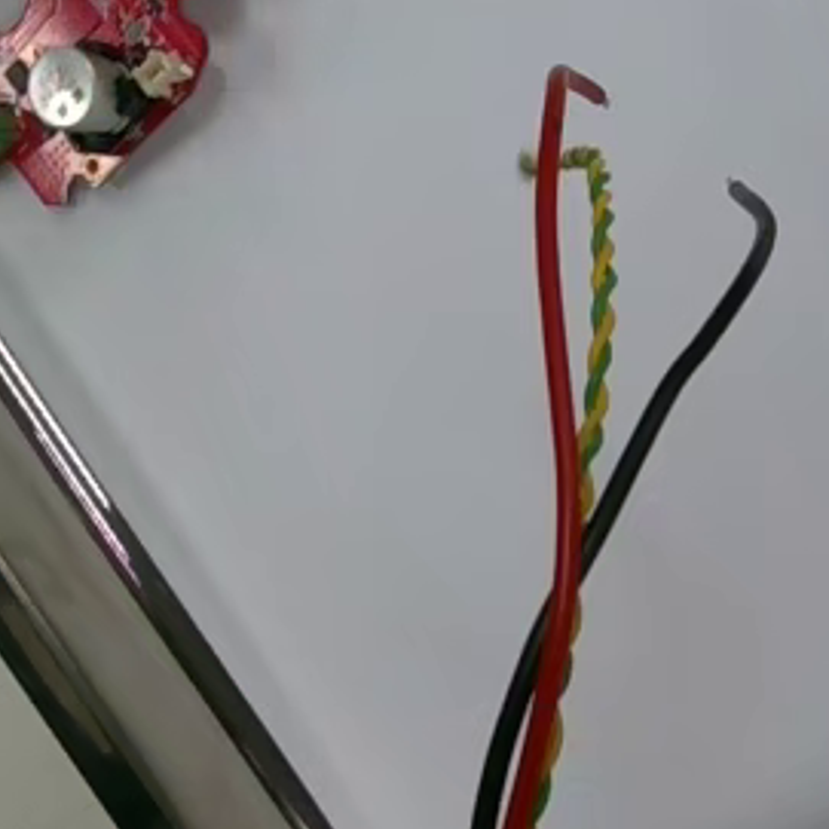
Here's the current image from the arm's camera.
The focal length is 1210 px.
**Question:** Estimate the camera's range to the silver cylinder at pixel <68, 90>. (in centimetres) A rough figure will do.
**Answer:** The silver cylinder at pixel <68, 90> lies at roughly 23 cm from the camera.

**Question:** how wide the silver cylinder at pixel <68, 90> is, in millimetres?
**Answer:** The width of the silver cylinder at pixel <68, 90> is 17 mm.

